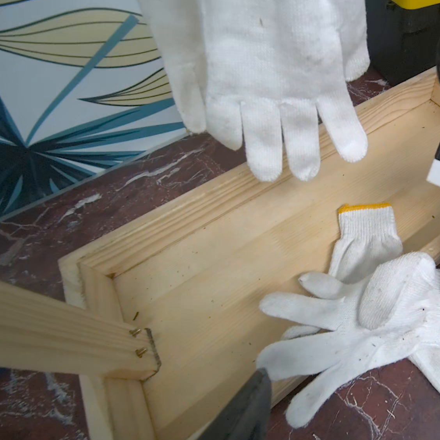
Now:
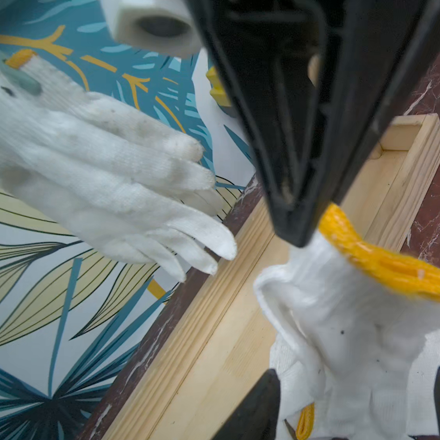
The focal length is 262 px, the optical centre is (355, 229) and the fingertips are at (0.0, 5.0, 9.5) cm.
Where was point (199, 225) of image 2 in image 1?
[339, 114]
